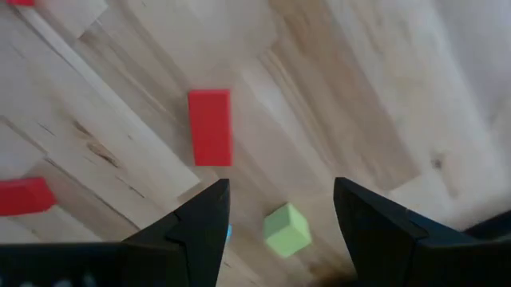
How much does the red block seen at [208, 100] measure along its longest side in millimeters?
about 62 millimetres
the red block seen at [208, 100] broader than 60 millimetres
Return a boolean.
false
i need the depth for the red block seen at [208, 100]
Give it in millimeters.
about 193 millimetres
